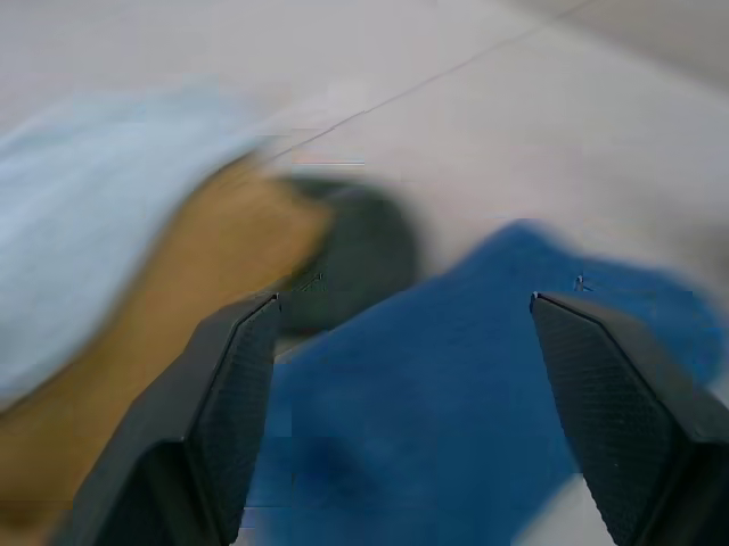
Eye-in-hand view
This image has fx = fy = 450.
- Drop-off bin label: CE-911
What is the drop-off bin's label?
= The drop-off bin's label is CE-911.
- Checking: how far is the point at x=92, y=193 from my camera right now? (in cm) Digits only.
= 18.7
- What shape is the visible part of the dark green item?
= Rounded.
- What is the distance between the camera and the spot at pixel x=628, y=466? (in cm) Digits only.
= 6.7
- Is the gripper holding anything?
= No, it isn't.
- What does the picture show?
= A blurry view between two dark gripper fingers shows blue, mustard-brown, dark green and pale blue cloth-like items on a pale surface.
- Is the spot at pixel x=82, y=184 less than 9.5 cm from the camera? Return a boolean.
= False
